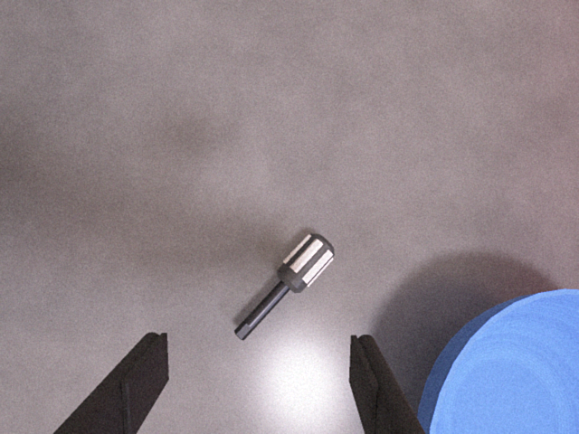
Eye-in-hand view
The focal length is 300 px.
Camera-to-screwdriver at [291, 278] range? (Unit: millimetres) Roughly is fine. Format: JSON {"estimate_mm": 197}
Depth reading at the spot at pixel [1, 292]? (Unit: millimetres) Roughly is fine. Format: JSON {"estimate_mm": 196}
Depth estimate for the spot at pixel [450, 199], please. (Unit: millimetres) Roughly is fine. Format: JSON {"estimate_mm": 246}
